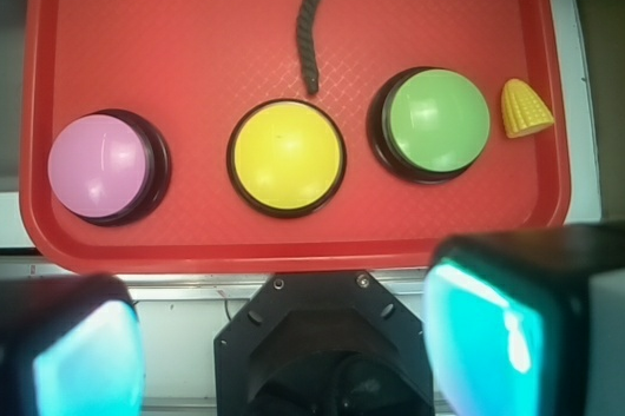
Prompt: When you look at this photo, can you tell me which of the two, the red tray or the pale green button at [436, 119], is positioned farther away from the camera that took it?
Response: The red tray.

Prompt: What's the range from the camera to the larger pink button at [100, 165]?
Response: 0.247 meters.

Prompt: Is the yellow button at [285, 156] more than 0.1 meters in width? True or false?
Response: False.

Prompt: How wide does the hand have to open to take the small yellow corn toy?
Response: 0.029 meters.

